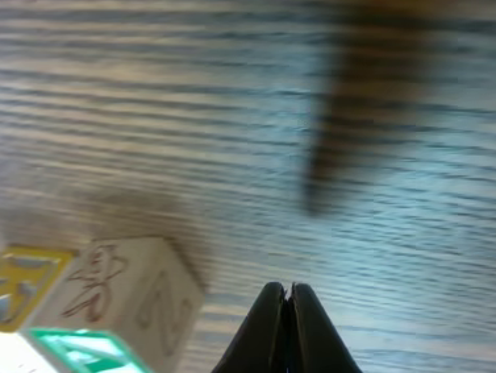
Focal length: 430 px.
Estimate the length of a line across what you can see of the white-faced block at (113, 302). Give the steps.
Actual span ~ 4.0 cm
Edges: (72, 270), (181, 354)
Span in pixels = sqrt((181 - 72)**2 + (354 - 270)**2) = 138 px
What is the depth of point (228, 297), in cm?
13.7
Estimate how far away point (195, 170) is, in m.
0.104
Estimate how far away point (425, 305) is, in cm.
11.7
